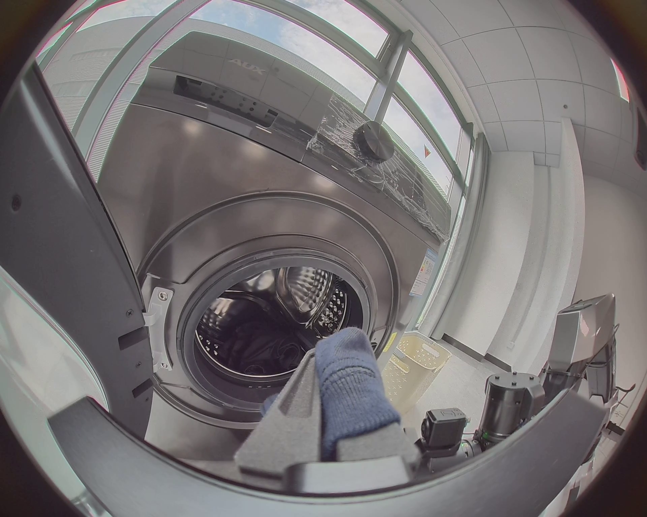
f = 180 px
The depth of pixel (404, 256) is 303 mm.
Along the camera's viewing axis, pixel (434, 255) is 359 mm out.
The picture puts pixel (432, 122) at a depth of 1292 mm.
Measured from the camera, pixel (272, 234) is 196 mm away.
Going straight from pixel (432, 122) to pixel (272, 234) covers 2078 mm.
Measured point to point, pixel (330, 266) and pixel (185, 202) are 187 mm apart.
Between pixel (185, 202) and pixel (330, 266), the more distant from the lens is pixel (330, 266).
